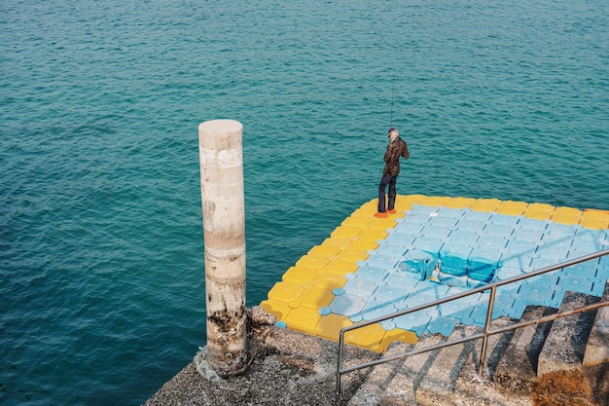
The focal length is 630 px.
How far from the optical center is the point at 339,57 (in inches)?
1324

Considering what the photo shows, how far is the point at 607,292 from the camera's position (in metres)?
7.86

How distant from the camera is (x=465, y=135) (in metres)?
25.0

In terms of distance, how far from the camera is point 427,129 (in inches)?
998

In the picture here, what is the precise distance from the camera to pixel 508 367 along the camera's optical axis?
6.96m

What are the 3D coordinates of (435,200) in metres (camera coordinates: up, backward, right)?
(0.08, -16.23, 3.37)

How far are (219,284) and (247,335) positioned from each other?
1.41 meters

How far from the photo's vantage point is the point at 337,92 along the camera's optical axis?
28.9 m

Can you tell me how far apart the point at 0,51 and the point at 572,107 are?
29.4 meters

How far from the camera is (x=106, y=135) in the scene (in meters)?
24.5

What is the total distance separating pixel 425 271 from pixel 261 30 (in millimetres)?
29410

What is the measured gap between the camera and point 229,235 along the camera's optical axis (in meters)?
8.74

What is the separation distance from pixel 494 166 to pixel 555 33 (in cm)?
2053

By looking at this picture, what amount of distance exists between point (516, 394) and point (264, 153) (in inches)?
687

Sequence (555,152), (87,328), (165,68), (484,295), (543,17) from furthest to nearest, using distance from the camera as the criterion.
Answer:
1. (543,17)
2. (165,68)
3. (555,152)
4. (87,328)
5. (484,295)

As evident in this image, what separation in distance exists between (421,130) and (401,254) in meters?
12.9

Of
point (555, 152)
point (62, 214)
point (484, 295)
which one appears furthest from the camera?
point (555, 152)

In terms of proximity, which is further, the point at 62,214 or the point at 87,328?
the point at 62,214

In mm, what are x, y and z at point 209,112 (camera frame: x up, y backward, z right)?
(3820, -26625, -4005)

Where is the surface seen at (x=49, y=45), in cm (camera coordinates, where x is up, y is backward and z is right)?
(888, -3553, -1439)

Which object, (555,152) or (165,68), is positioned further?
(165,68)

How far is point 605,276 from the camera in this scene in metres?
12.1

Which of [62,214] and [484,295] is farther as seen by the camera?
[62,214]
